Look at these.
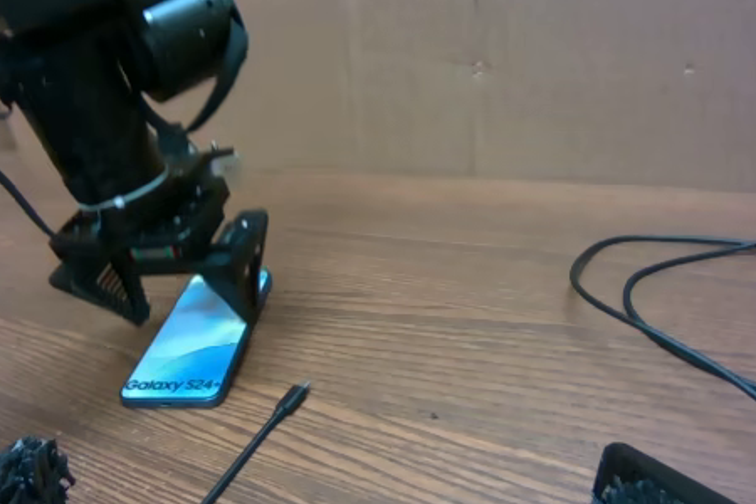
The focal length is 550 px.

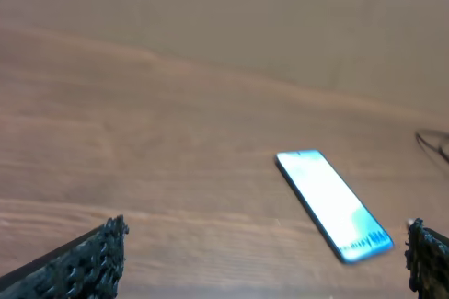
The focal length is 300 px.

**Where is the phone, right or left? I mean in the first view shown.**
Left

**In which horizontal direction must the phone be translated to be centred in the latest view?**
Left

